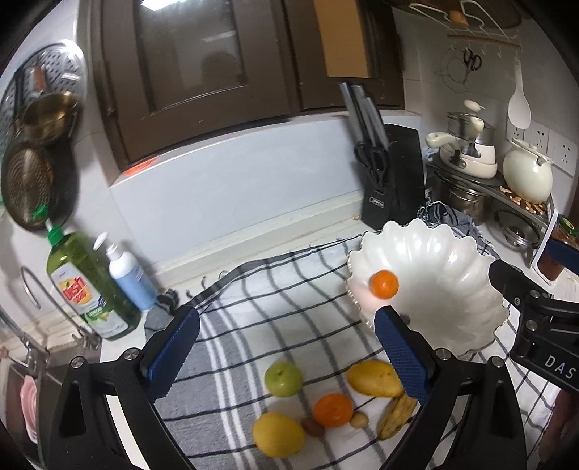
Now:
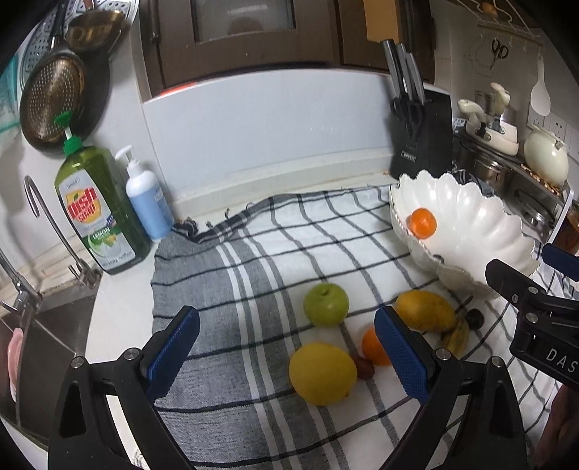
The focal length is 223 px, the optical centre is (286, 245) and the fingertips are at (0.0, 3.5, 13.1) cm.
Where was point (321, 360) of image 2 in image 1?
[275, 429]
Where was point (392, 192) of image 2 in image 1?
[351, 256]
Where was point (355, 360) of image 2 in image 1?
[305, 426]
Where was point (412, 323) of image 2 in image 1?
[361, 392]
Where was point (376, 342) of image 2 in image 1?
[326, 409]
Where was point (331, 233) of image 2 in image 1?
[296, 301]
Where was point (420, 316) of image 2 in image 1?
[367, 387]
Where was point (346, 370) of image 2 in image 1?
[295, 435]
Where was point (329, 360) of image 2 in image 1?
[281, 428]
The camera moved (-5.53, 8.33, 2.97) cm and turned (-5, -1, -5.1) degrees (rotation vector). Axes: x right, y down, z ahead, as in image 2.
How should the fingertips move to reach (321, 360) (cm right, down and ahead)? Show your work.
Match in image 1: (275, 429)
Lens distortion: too large to triangulate
Depth ≈ 16.1 cm
Right of the camera ≈ 2.8 cm
Down from the camera ≈ 9.3 cm
Offset = (right, down, depth) - fingertips = (2.8, 9.3, 16.1) - (0.0, 3.5, 13.1) = (2.8, 5.8, 3.0) cm
Between the fingers? no
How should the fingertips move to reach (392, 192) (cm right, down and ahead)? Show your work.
Match in image 1: (351, 256)
Lens distortion: too large to triangulate
Depth ≈ 30.8 cm
Right of the camera ≈ 16.2 cm
Down from the camera ≈ -8.2 cm
Offset = (right, down, depth) - fingertips = (16.2, -8.2, 30.8) - (0.0, 3.5, 13.1) = (16.2, -11.7, 17.7) cm
Between the fingers? no
